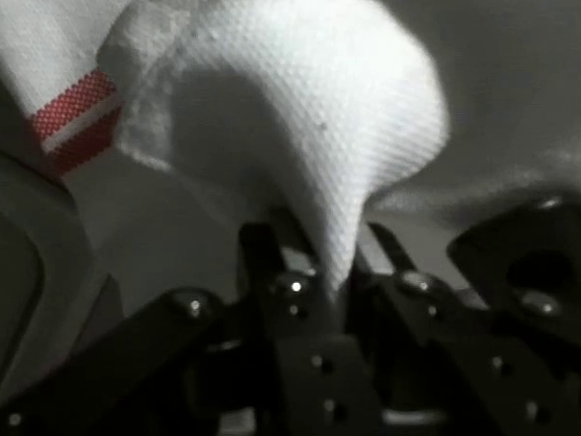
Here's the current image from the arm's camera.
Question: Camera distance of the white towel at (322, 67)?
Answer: 14 cm

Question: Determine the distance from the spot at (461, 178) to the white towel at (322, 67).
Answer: 5 cm

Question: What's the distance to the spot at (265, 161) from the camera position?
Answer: 15 cm

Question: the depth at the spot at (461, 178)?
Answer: 17 cm

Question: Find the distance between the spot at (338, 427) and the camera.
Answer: 9 cm

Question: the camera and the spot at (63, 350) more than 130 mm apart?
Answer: Yep

